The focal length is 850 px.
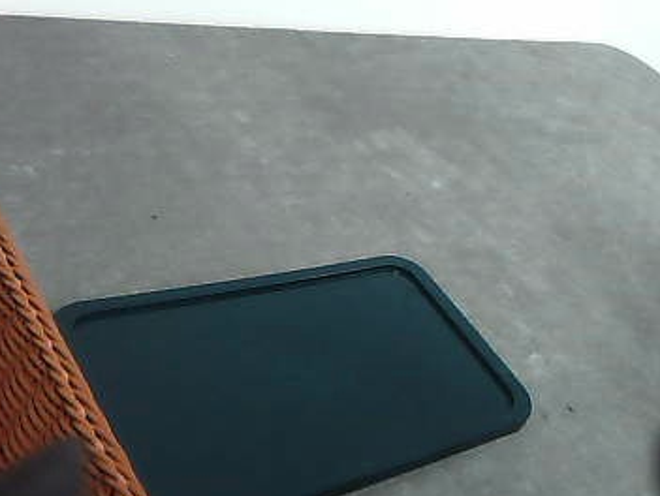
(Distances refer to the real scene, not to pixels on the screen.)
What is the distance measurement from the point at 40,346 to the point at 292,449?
146 millimetres

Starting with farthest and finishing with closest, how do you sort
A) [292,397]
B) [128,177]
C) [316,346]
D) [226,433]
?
[128,177]
[316,346]
[292,397]
[226,433]

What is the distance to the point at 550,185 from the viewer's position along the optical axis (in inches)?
31.95

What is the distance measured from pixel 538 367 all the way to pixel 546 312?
68mm

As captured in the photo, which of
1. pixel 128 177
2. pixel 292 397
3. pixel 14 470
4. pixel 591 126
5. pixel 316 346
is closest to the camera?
pixel 14 470

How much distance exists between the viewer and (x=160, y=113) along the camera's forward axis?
0.710m

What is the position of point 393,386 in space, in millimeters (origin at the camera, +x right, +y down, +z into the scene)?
(40, 86, 525)

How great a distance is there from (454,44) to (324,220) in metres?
0.468

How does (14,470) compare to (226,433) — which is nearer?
(14,470)

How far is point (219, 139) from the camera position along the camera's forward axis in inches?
27.73

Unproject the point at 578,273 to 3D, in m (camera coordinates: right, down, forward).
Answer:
(0.207, 0.021, 0.702)

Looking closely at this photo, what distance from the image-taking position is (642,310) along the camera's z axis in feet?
2.246

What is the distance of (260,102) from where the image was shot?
2.542 ft

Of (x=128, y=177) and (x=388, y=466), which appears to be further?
(x=128, y=177)

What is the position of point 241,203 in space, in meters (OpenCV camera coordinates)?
(-0.066, -0.033, 0.642)

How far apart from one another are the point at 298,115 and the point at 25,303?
41.1cm

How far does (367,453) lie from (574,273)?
304mm

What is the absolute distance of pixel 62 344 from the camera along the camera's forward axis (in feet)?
1.304

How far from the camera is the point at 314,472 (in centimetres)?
45.6

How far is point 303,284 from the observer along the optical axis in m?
0.580

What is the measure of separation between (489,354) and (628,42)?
0.797 m

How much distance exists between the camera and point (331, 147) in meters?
0.750

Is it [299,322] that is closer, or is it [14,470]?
[14,470]
